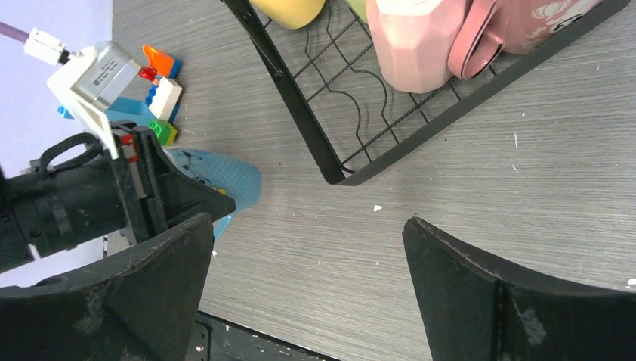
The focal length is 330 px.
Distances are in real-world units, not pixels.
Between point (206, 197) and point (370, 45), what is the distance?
0.780ft

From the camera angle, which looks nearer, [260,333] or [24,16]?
[260,333]

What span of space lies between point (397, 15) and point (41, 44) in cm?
24.0

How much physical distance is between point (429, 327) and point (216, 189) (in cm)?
25.0

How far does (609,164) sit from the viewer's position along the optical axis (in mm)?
275

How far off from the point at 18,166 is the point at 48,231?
0.570 meters

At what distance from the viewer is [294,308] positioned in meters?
0.434

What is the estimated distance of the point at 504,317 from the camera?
0.072m

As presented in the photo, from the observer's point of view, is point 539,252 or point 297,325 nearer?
point 539,252

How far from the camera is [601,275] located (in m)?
0.276

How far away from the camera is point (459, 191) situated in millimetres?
334

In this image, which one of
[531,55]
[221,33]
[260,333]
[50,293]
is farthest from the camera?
[221,33]

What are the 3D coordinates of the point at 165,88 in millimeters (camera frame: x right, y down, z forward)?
(-251, -151, 531)

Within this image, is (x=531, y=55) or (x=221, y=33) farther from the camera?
(x=221, y=33)

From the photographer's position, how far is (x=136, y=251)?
98 mm

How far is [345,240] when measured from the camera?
39.8 centimetres

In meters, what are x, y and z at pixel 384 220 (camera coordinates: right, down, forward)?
(0.075, 0.046, 0.374)

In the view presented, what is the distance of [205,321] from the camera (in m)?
0.520

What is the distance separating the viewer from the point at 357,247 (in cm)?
38.9

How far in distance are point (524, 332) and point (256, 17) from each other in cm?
43.6

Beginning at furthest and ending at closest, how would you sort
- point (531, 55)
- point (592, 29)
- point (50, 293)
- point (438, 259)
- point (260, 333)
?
1. point (260, 333)
2. point (592, 29)
3. point (531, 55)
4. point (438, 259)
5. point (50, 293)

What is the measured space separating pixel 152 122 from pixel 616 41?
58.1 cm

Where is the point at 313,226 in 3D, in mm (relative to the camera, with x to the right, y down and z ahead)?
(-6, 60, 421)
